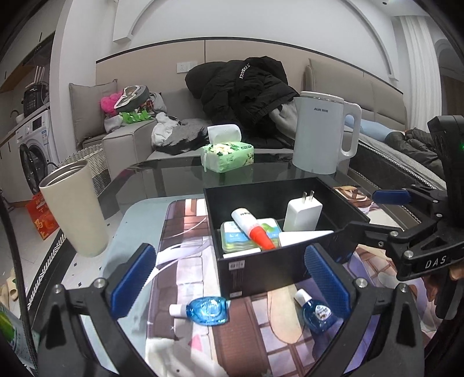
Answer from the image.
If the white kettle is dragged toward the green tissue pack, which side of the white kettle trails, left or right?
Right
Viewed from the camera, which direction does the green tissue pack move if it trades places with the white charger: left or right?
Right
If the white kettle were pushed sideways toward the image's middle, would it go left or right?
Left
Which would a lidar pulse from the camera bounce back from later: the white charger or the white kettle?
The white kettle
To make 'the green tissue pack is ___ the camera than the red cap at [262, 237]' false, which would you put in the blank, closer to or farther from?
Closer to
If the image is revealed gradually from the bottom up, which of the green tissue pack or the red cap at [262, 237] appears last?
The green tissue pack
